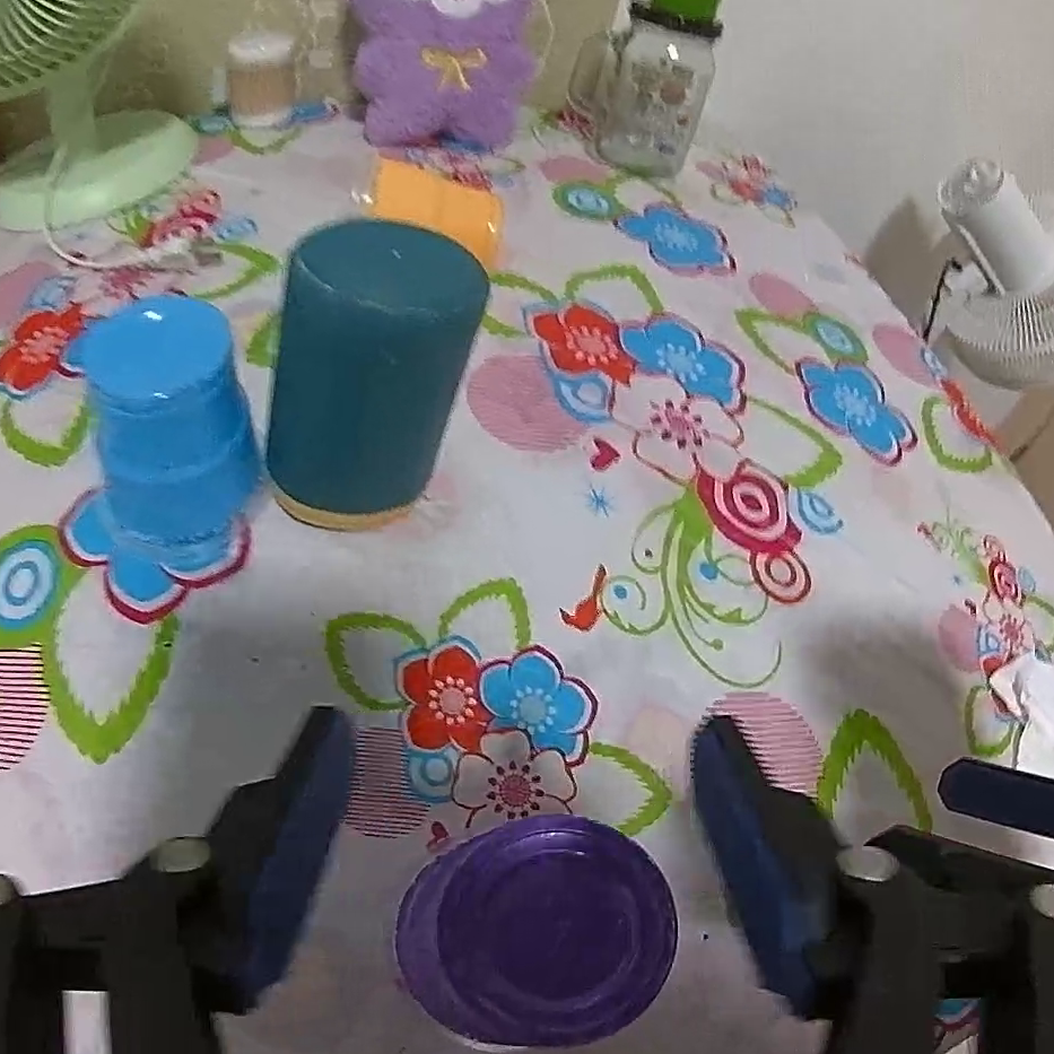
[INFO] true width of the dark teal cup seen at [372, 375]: 60 mm.
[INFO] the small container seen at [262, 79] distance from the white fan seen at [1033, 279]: 810 mm.
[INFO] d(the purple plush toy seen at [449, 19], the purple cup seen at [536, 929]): 523 mm.
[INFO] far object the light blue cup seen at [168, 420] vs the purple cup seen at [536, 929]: The light blue cup.
